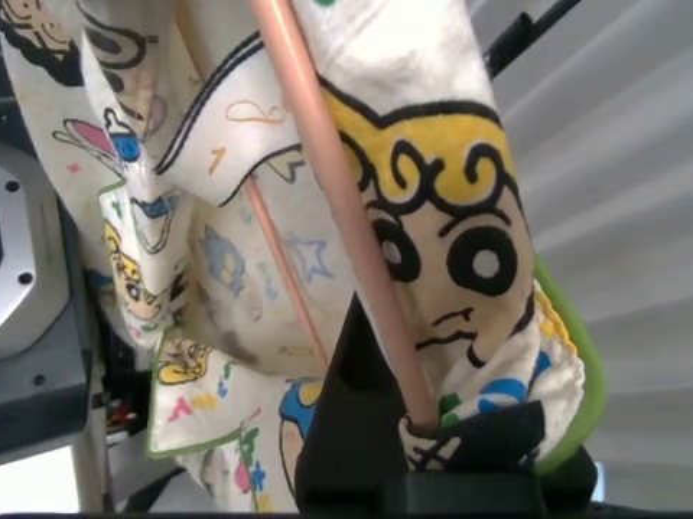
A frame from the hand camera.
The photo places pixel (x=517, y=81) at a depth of 1394 millimetres.
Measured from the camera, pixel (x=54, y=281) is 307 millimetres away.
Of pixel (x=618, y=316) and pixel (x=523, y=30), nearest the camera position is pixel (x=523, y=30).
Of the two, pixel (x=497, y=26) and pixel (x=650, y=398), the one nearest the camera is pixel (x=650, y=398).
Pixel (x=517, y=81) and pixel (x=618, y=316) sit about 748 millimetres from each other.
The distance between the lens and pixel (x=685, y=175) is 1016 millimetres.
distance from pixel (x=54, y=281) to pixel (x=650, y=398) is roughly 1297 millimetres
